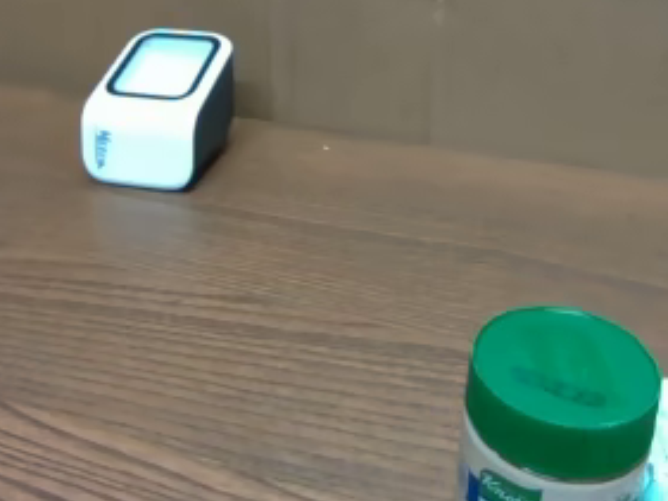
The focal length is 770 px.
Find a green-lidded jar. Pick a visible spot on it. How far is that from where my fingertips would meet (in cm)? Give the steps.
Where the fingertips would meet: pixel (345, 448), depth ≈ 9.5 cm
Green-lidded jar: pixel (562, 390), depth ≈ 25.6 cm
Ahead = object depth − fingertip depth = 25.6 − 9.5 = 16.1 cm
Right of the fingertips ≈ 7.2 cm
Down from the fingertips ≈ 4.0 cm
Distance = √(ahead² + right² + down²) = √(16.1² + 7.2² + 4.0²) = 18.1 cm
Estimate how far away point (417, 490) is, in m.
0.320
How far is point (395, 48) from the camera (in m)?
0.633
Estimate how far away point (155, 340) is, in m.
0.410
